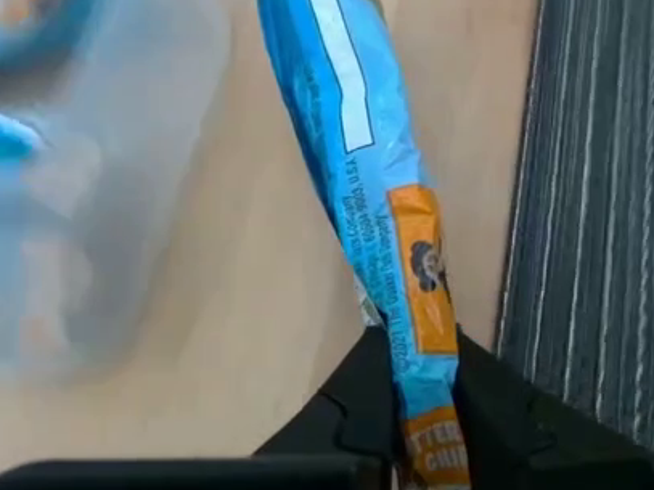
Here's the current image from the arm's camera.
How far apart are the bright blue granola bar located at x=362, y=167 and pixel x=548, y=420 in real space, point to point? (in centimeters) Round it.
Somewhere around 5 centimeters.
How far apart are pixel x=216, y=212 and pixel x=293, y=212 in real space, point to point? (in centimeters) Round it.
Somewhere around 2 centimeters.
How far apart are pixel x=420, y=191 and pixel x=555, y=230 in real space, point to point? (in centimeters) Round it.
Somewhere around 5 centimeters.
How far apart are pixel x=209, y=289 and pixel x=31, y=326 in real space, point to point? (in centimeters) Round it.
Somewhere around 5 centimeters.
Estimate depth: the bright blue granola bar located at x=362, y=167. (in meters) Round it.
Roughly 0.09 meters from the viewpoint.
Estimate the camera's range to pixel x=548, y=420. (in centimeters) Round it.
It's 6 centimeters away.
